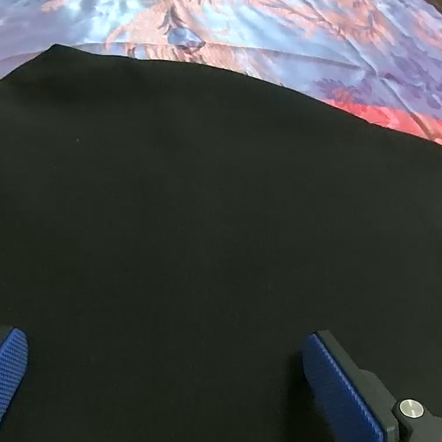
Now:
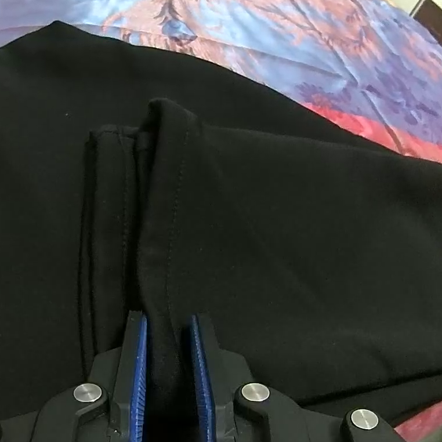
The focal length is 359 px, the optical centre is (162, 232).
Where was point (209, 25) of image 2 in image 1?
[216, 29]
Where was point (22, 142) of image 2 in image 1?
[31, 182]
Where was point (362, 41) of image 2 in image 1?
[372, 26]
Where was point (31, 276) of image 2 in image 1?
[54, 331]
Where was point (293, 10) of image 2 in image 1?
[298, 2]
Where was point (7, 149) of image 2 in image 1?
[15, 191]
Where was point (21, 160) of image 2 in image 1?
[31, 203]
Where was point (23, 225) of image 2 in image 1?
[40, 275]
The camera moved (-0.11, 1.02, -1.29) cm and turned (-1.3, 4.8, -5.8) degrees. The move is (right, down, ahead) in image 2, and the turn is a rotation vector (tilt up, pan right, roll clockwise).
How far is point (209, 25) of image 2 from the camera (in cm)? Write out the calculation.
In image 1: (216, 29)
Lens distortion: too large to triangulate
Depth ≈ 28.5 cm
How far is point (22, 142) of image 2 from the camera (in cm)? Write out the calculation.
In image 1: (31, 182)
Lens distortion: too large to triangulate
Depth ≈ 14.7 cm
